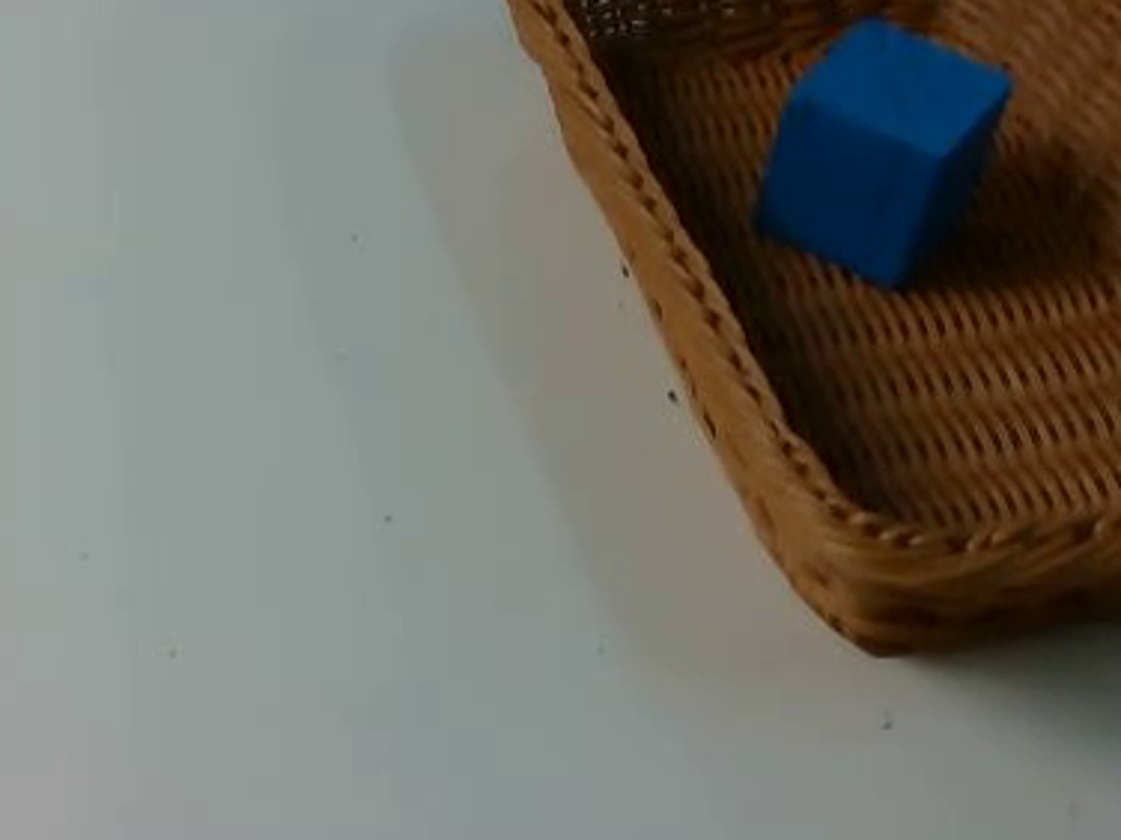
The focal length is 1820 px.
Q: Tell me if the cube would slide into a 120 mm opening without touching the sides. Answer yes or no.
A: Yes.
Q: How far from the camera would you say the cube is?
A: 536 mm.
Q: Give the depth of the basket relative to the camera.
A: 490 mm.
